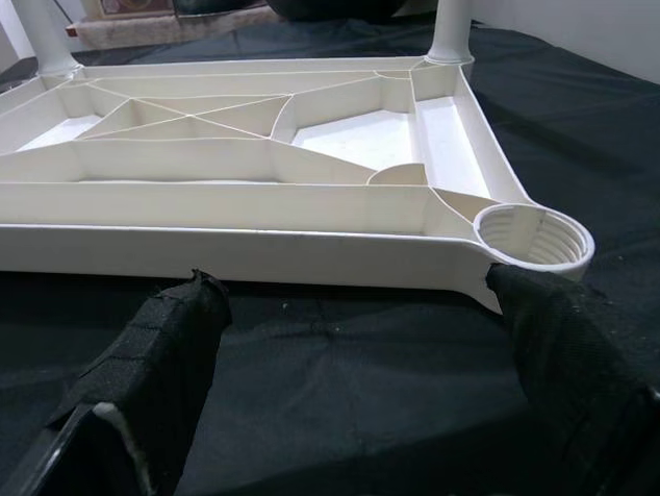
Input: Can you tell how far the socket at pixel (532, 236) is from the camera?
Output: That's 23.2 centimetres.
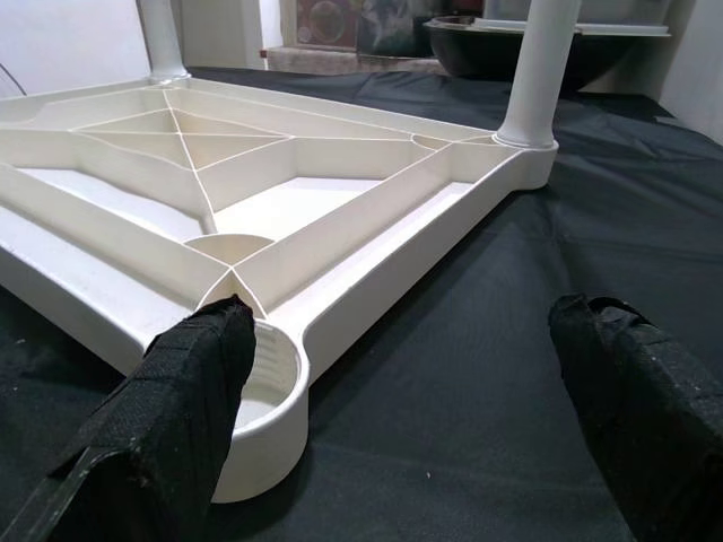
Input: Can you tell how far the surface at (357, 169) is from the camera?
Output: That's 40.4 centimetres.
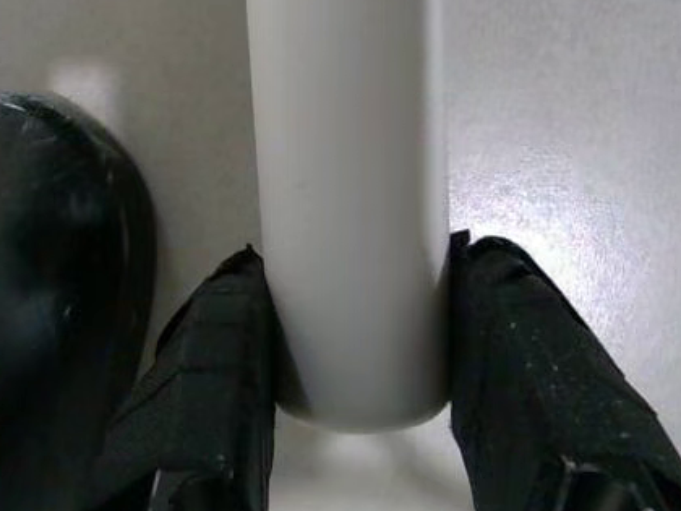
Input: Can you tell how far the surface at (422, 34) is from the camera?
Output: That's 7.7 centimetres.
